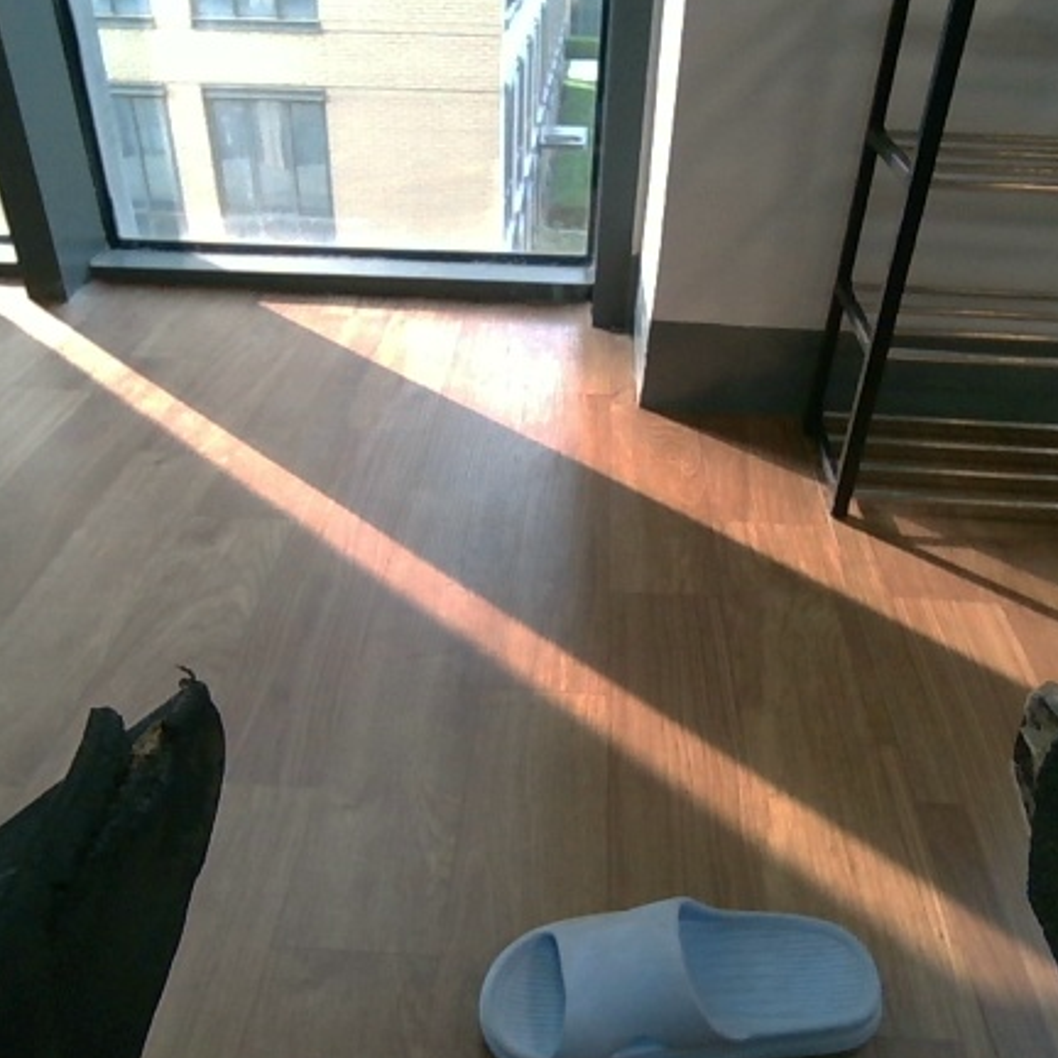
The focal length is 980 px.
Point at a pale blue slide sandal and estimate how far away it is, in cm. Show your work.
Position in the image: (674, 988)
Edges: (482, 1018), (869, 958)
Size in pixels = √((869 − 482)² + (1018 − 958)²) = 392 px
Actual size ≈ 23.4 cm
Distance = focal length × actual size / size in pixels = 980 × 23.4 / 392 = 58.5 cm
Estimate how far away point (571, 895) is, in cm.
65.3
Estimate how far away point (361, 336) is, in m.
1.405
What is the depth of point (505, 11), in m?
1.349
